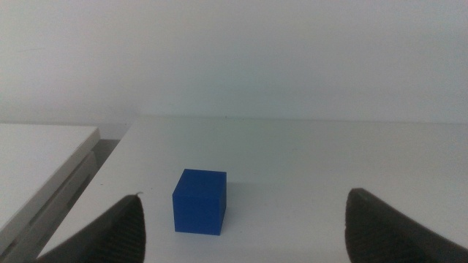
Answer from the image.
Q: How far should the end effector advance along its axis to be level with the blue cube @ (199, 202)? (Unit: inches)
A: Roughly 7.6 inches ahead of the tips.
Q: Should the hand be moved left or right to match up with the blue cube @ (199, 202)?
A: Hmm, left.
